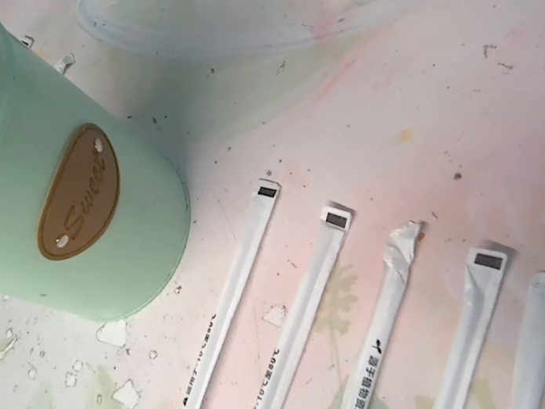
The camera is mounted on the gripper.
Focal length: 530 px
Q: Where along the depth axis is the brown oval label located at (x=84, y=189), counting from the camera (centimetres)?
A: 23.1 centimetres.
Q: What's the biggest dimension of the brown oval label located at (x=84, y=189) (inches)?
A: 2.2 inches.
